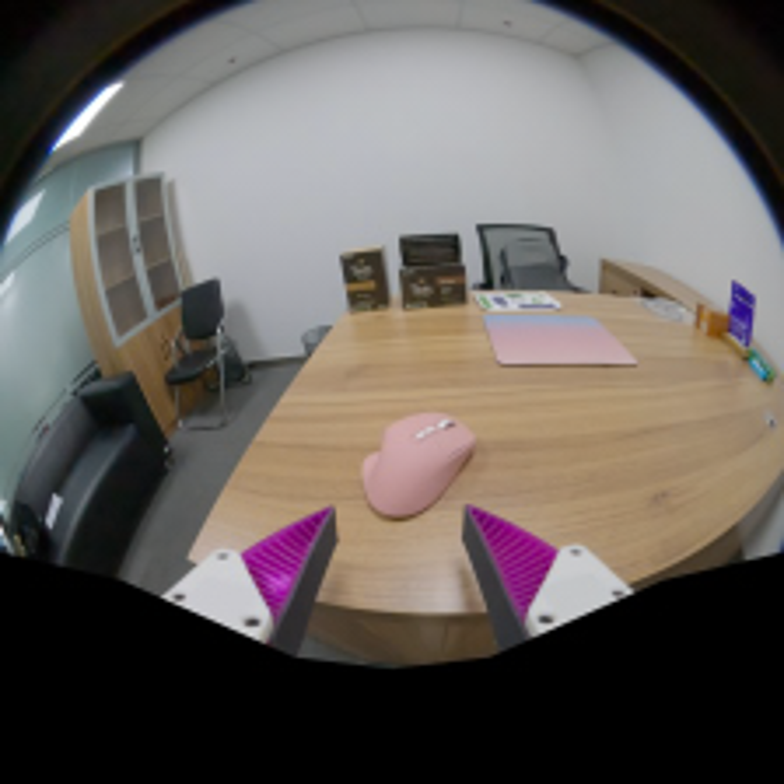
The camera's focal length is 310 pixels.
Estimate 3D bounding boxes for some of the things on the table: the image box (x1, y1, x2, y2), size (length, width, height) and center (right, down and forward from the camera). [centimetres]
- pink computer mouse: [364, 413, 476, 518]; [11.3, 6.9, 4.0]; [2.4, 6.4, 27.4] cm

